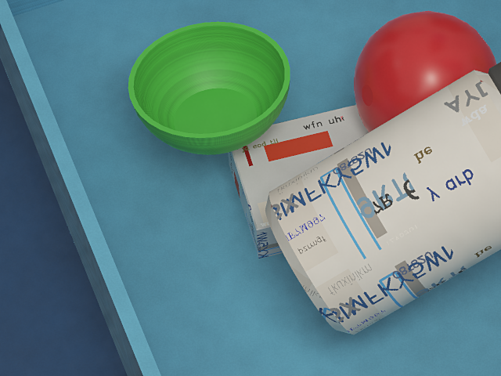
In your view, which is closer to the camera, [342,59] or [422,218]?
[422,218]

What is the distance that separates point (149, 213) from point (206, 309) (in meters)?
0.072

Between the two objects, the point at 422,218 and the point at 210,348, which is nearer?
the point at 422,218

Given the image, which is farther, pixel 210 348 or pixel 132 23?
pixel 132 23

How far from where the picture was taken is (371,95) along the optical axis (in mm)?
1074

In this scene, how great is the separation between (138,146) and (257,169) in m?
0.086

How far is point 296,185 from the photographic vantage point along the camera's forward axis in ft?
3.342

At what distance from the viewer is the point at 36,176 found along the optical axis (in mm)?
1142

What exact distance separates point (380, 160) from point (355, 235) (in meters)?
0.040

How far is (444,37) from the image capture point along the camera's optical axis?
41.79 inches

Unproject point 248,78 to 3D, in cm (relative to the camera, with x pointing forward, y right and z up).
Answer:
(112.6, -0.1, 6.2)

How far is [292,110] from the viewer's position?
1.157m

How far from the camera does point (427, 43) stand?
1.059 m

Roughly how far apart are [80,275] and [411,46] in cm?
22.1

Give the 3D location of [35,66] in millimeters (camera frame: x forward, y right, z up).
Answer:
(1186, -127, 72)

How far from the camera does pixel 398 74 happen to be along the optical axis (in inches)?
41.69

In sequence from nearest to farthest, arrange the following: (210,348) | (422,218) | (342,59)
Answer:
(422,218)
(210,348)
(342,59)

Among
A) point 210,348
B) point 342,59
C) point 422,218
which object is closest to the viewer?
point 422,218

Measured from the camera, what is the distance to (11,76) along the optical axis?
1159 millimetres

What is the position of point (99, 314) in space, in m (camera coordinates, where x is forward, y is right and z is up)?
(1.086, -0.082, -0.069)

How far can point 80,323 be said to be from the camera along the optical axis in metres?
1.084

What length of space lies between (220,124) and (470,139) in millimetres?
179

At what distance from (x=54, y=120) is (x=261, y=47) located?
0.127 meters
